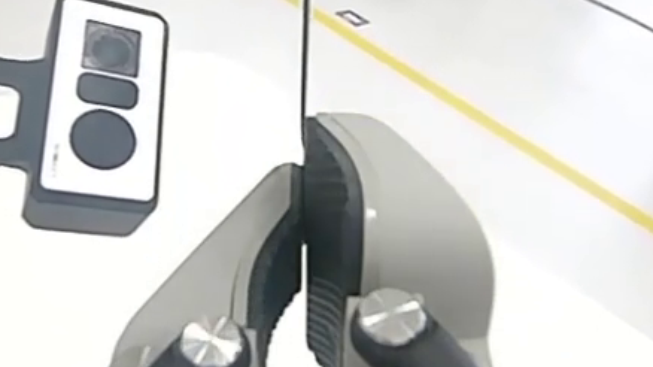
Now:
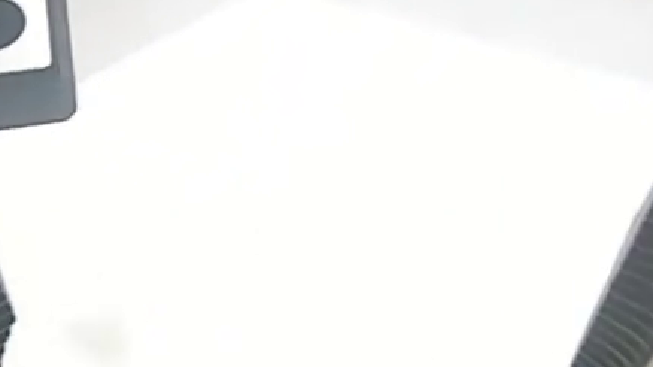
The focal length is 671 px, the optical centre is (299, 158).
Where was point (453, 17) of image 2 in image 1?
[338, 100]
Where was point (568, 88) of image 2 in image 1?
hidden
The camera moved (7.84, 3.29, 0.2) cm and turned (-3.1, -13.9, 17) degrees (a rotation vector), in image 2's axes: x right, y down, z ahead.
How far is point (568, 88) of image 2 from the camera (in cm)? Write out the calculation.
Match in image 1: hidden, so can't triangulate
Estimated depth ≈ 49.4 cm
